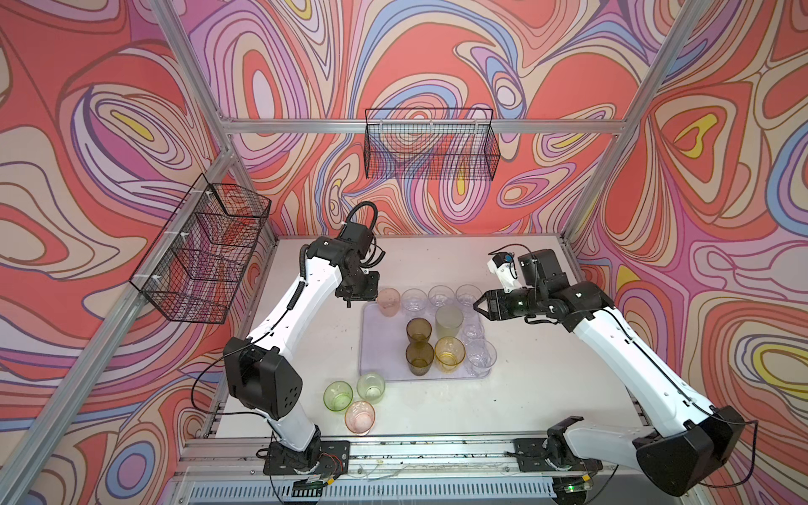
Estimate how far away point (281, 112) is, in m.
0.901
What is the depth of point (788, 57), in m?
0.534
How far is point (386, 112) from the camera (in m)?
0.911
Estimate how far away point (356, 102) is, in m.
0.887
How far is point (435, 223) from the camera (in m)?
1.232
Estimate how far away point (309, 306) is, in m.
0.509
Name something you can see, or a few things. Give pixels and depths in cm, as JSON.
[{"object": "clear glass", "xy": [481, 355], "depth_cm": 91.5}, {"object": "clear glass", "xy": [414, 301], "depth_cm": 99.3}, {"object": "clear glass", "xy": [465, 295], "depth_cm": 98.6}, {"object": "small clear glass", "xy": [473, 330], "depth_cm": 93.1}, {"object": "yellow glass", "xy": [450, 352], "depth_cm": 90.6}, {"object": "green glass", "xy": [338, 395], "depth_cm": 83.8}]
